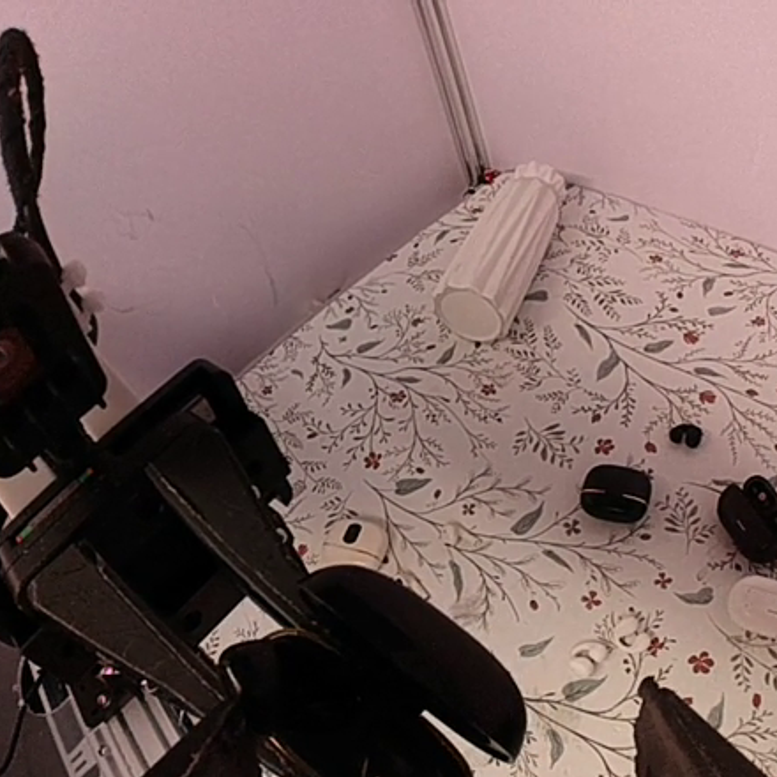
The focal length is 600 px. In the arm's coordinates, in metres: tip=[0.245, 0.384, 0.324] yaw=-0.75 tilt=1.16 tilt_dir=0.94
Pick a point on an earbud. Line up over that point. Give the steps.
Earbud: pixel (686, 433)
Spot straight below the gripper: (453, 732)
Error right in the picture ≈ 0.126 m
Error up in the picture ≈ 0.271 m
Picture right, in the arm's axes = (cos(yaw), sin(yaw)) = (cos(-0.75), sin(-0.75)) = (0.732, -0.682)
Picture up, in the arm's axes = (-sin(yaw), cos(yaw)) = (0.682, 0.732)
Move = error right × picture right + error up × picture up = 0.126 × (0.732, -0.682) + 0.271 × (0.682, 0.732) = (0.277, 0.112) m
Target = tip + move = (0.245, 0.384) + (0.277, 0.112) = (0.522, 0.496) m
Distance to move = √(0.277² + 0.112²) = 0.299 m
Lined up before the move (within 0.02 m)? 0.299 ≥ 0.02, so no
